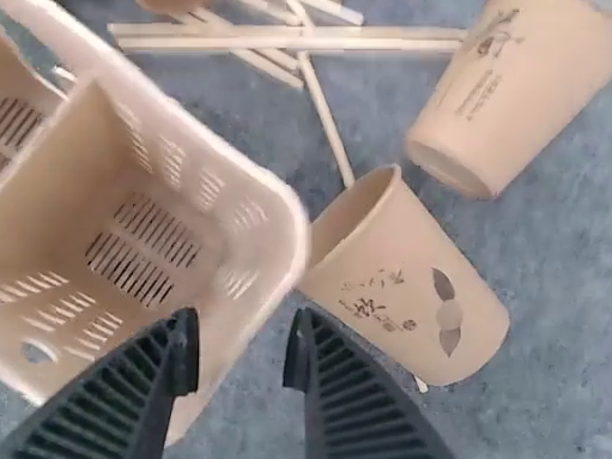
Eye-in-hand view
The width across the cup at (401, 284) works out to 5.9 cm.
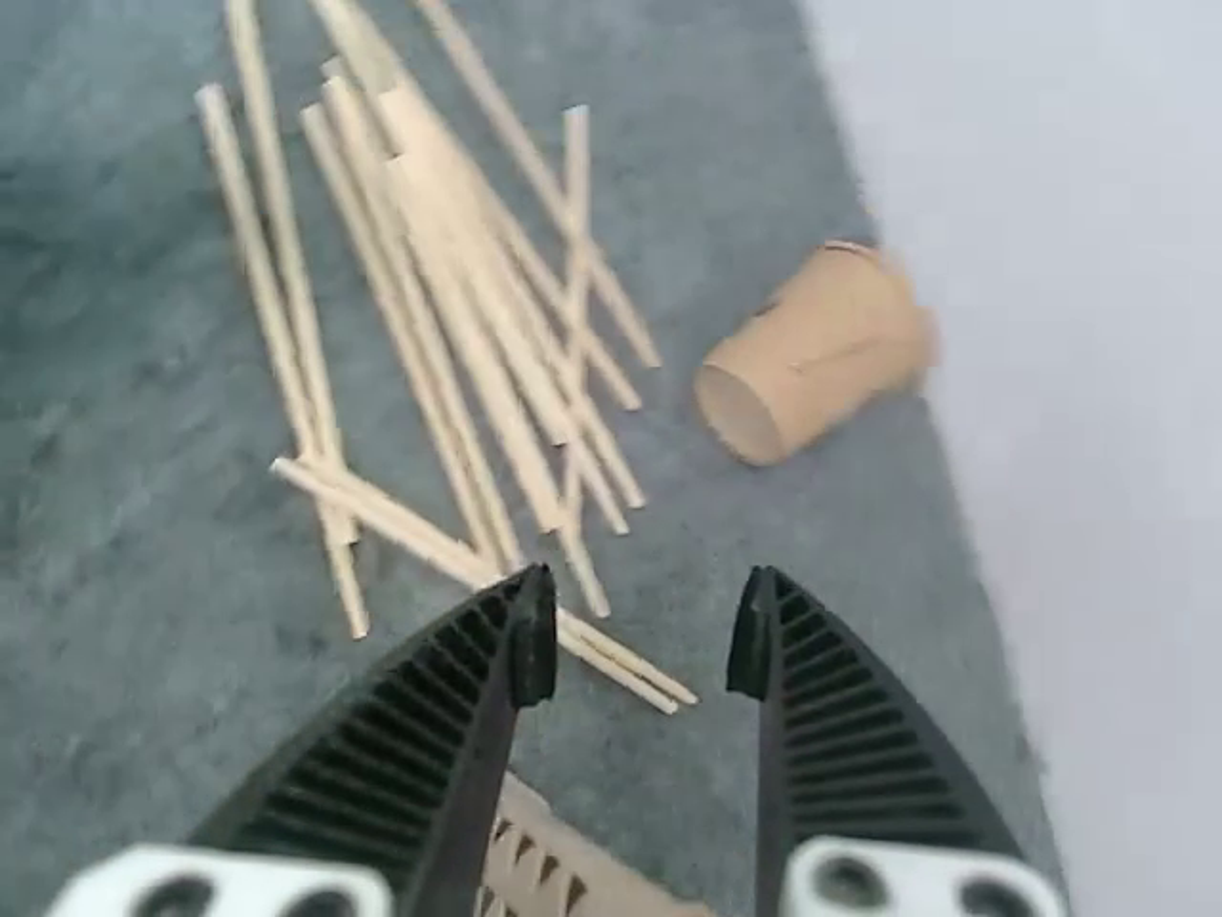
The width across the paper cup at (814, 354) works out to 6.1 cm.
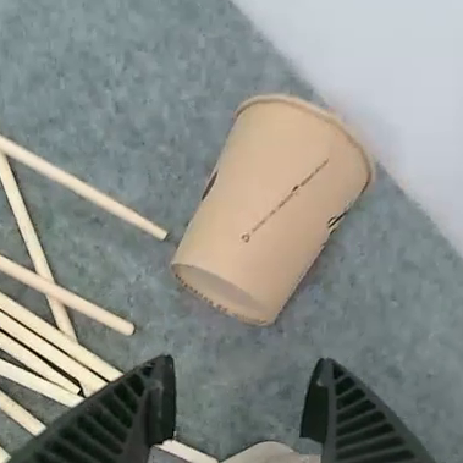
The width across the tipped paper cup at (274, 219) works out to 6.1 cm.
